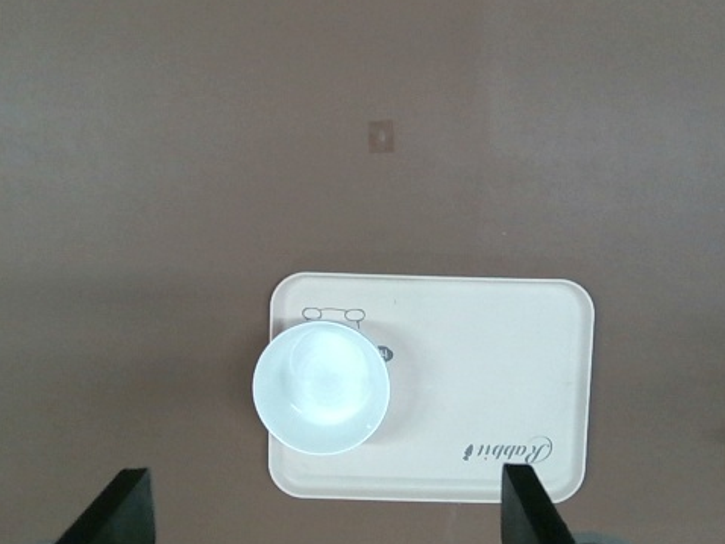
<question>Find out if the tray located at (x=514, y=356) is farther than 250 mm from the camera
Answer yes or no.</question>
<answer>Yes.</answer>
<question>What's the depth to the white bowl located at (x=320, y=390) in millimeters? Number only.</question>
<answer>555</answer>
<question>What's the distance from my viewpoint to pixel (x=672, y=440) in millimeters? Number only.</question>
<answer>574</answer>
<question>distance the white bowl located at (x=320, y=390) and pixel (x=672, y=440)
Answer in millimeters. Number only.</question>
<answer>347</answer>
